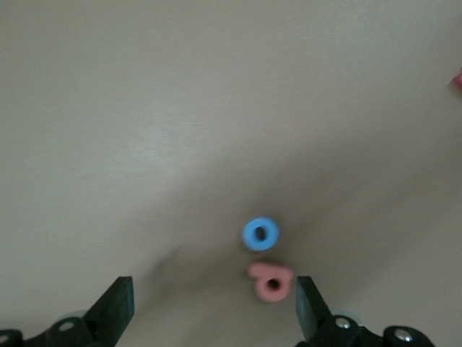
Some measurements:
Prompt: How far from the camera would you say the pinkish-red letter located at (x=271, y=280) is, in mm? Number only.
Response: 216

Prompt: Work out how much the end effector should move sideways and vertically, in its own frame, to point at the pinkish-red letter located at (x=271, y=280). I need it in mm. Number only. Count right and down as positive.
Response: [39, 23]

